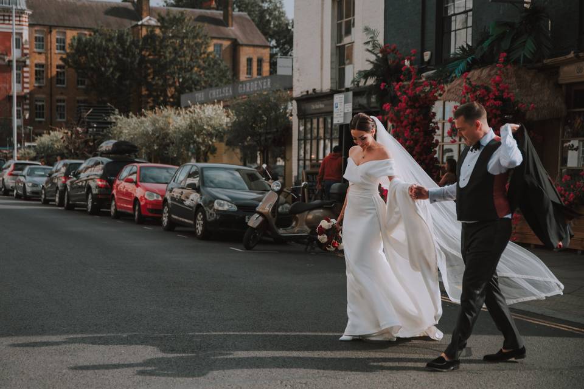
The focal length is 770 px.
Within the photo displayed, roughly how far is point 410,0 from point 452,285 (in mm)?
14329

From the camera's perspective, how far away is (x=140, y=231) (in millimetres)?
16484

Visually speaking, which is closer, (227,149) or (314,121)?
(314,121)

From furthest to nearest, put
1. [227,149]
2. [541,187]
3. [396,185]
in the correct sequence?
[227,149] > [396,185] > [541,187]

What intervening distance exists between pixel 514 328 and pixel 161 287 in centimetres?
453

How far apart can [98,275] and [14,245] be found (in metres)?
4.11

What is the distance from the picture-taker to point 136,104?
242 ft

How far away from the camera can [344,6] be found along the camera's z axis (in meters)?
23.4

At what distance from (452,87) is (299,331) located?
9.22 m

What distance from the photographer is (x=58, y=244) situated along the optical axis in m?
13.5

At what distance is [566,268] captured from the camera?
10930mm

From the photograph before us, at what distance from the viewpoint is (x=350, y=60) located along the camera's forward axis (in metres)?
23.2

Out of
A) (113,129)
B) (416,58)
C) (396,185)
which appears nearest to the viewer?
(396,185)

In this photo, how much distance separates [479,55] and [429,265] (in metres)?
10.1

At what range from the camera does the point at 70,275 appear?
32.4 feet

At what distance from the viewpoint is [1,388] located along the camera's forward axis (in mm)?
4848

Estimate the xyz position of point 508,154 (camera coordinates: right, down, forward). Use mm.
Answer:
(1509, -282, 5324)

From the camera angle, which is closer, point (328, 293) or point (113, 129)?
point (328, 293)

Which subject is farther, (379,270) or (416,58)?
(416,58)

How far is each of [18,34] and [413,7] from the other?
62.8m

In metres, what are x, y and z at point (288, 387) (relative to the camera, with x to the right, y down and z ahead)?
(-0.03, 1.24, 4.93)

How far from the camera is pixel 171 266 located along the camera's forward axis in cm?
1085

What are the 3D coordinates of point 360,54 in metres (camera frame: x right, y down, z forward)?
(2.01, -4.11, 22.44)
